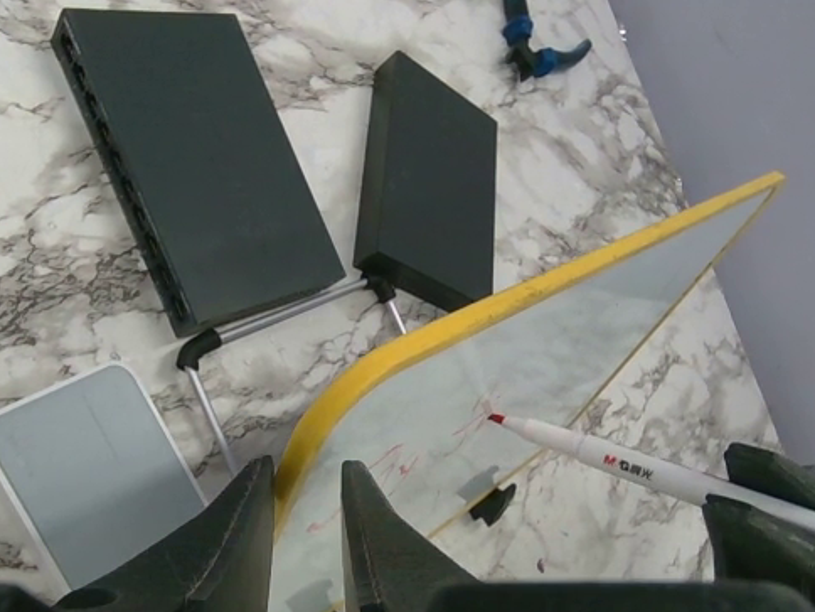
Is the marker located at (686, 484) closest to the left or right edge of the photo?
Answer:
right
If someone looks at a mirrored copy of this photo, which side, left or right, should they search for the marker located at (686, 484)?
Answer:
left
